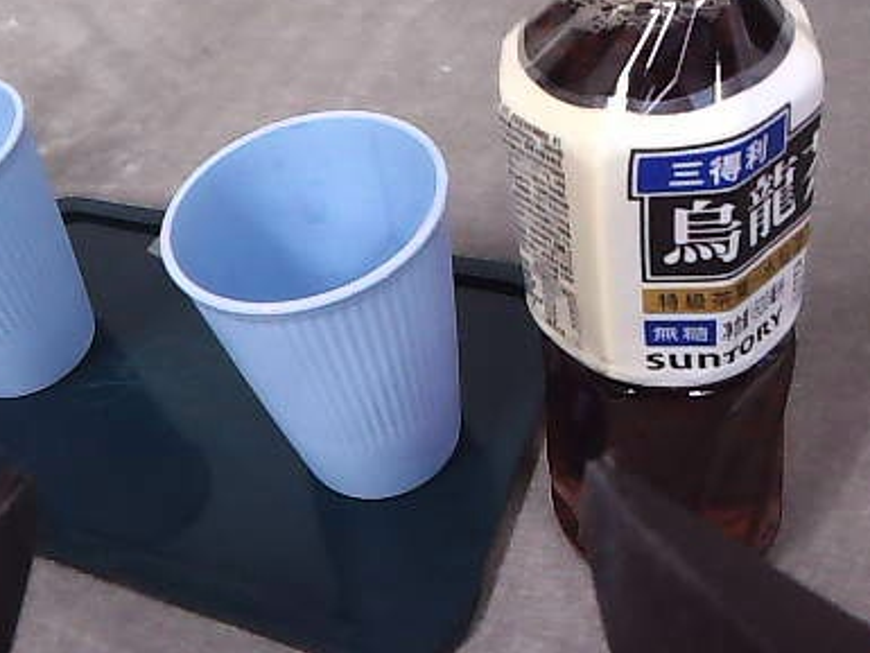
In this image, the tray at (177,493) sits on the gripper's left.
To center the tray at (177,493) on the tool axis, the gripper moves 1.8 inches to the left and 5.2 inches down.
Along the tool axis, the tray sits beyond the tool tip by 7.6 inches.
